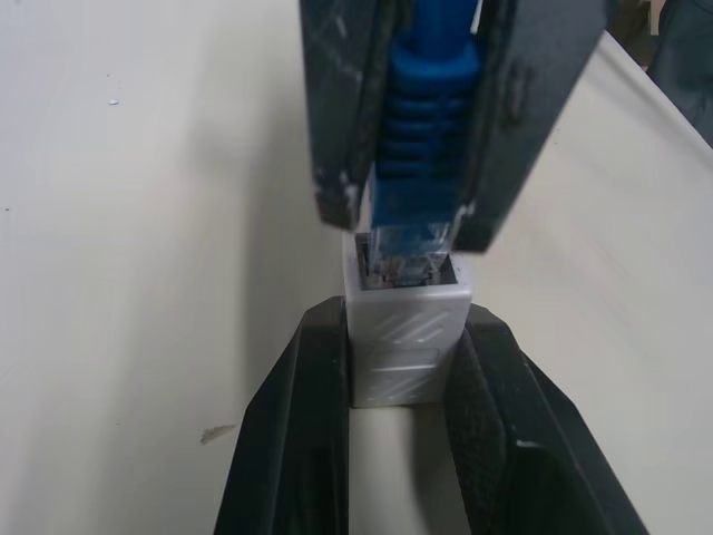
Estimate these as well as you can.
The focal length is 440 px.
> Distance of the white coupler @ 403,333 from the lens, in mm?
about 72 mm
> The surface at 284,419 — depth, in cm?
about 6.1 cm
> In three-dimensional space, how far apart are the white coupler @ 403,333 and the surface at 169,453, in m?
about 0.055 m
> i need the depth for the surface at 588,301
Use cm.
about 11.7 cm
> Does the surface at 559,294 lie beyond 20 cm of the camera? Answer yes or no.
no
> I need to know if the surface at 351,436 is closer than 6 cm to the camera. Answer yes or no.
no
